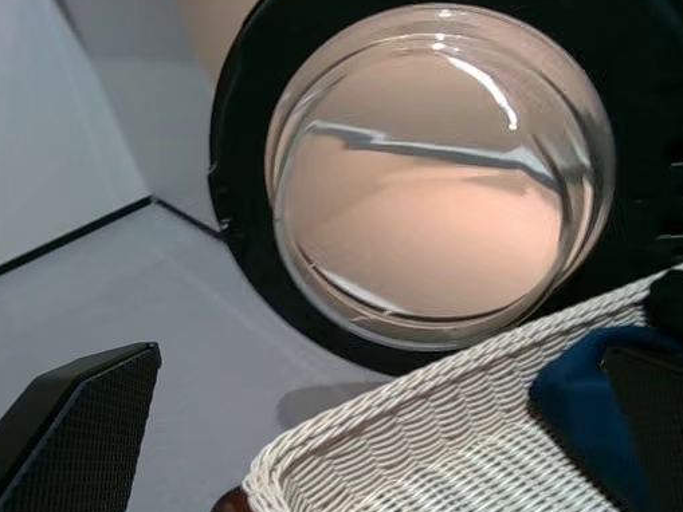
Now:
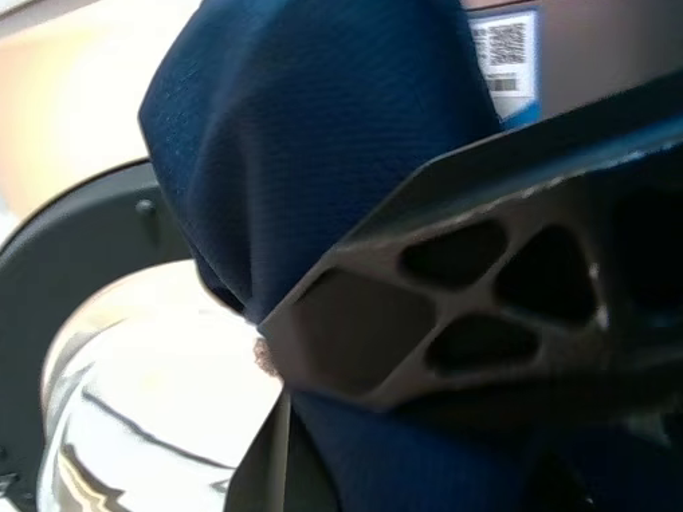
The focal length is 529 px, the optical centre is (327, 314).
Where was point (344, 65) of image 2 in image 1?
out of view
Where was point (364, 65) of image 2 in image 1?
out of view
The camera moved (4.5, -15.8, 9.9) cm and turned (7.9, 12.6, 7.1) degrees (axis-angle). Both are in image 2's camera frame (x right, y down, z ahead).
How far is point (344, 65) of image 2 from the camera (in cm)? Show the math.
In image 1: out of view, so can't triangulate
Depth ≈ 6.9 cm
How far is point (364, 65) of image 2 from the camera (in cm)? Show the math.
In image 1: out of view, so can't triangulate
Depth ≈ 6.9 cm
